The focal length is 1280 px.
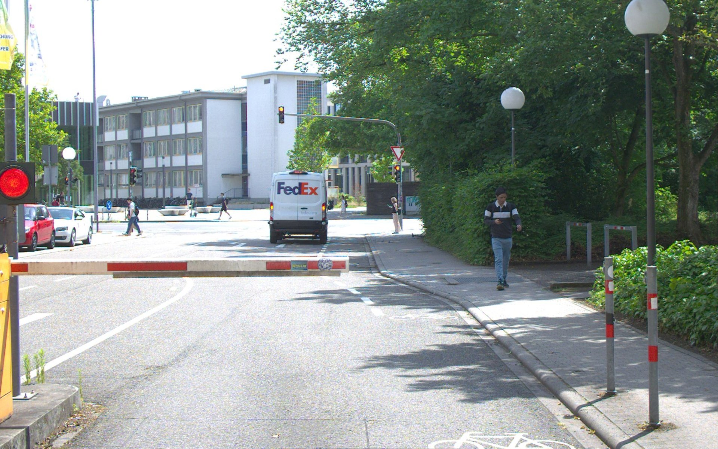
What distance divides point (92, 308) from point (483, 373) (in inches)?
322

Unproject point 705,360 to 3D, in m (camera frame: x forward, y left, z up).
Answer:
(11.55, -3.15, -1.26)

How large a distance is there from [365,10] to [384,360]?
129 feet

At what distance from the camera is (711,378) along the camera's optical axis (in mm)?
10515

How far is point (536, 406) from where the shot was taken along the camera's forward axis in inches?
379

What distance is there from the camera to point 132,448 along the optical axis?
7.94 meters

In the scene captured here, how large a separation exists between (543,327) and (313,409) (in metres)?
6.00

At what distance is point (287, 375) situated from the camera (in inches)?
441

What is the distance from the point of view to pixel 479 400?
9.96 meters

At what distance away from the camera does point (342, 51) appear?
5221 cm

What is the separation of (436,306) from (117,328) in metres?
5.18

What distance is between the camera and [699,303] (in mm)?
13030

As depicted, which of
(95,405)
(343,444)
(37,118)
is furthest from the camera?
(37,118)

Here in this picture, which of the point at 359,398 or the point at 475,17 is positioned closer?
the point at 359,398

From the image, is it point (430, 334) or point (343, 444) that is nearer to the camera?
point (343, 444)

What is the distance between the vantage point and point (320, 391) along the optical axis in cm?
1032

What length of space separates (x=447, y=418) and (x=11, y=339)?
122 inches

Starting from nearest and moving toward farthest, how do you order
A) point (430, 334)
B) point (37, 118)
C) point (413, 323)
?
point (430, 334), point (413, 323), point (37, 118)

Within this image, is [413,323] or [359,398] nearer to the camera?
[359,398]

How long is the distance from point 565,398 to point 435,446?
7.01 ft

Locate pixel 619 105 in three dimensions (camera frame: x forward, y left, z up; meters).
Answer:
(28.74, -5.89, 2.55)

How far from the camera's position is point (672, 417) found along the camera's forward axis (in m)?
8.57

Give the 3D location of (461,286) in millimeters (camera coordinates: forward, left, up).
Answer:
(22198, -1815, -1138)
